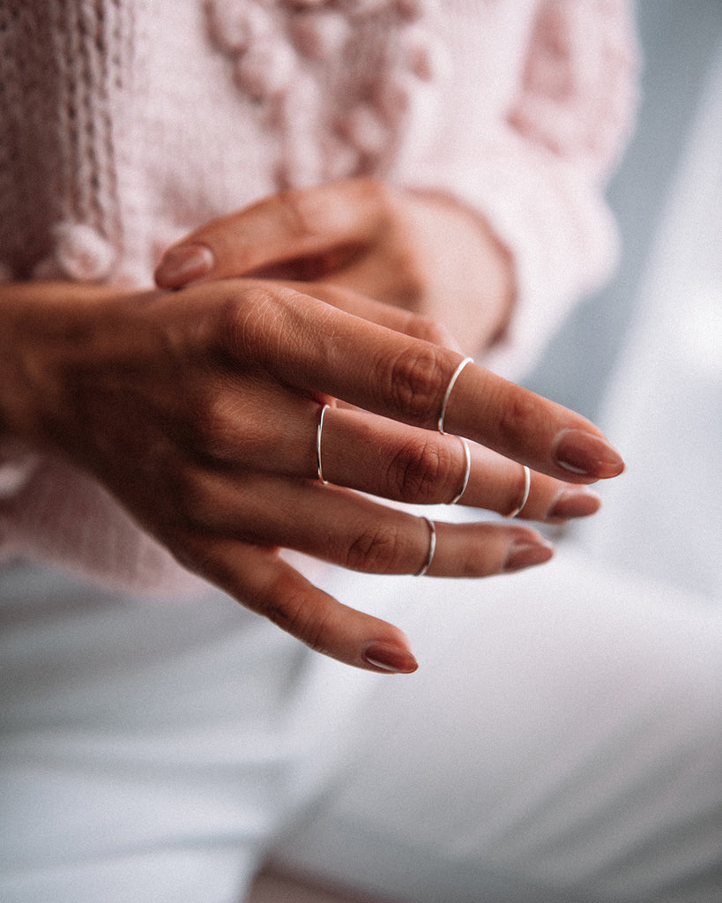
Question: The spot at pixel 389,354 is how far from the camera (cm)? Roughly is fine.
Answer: Roughly 18 cm

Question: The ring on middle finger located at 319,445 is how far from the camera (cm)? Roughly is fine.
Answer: Roughly 20 cm

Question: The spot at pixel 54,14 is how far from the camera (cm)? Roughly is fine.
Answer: Roughly 22 cm

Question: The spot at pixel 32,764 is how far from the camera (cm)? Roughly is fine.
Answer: Roughly 29 cm

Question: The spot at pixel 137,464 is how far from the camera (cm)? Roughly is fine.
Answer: Roughly 22 cm

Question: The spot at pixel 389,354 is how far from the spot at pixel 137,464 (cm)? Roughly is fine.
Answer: Roughly 8 cm

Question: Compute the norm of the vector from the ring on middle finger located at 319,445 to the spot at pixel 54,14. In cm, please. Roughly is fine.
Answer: Roughly 14 cm

